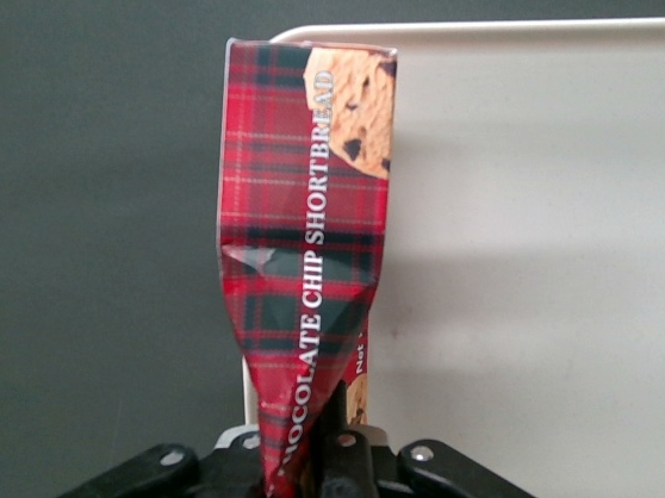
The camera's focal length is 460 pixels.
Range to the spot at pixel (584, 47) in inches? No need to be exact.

7

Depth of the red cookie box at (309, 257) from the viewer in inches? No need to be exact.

4

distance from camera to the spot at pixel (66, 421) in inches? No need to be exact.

9

